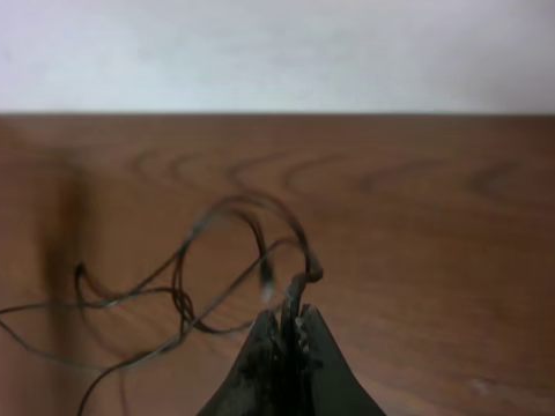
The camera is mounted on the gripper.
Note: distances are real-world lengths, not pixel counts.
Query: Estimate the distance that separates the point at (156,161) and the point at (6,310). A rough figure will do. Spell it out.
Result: Thirty-seven centimetres
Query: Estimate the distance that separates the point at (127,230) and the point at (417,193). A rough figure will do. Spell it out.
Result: Forty-four centimetres
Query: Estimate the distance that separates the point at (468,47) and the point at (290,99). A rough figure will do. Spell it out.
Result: Twenty-four centimetres
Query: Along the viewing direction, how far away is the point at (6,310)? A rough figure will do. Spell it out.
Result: Sixty-five centimetres
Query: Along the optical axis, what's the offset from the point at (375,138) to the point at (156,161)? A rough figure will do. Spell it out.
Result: Fourteen centimetres
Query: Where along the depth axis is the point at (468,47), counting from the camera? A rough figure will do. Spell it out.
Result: Thirty-six centimetres
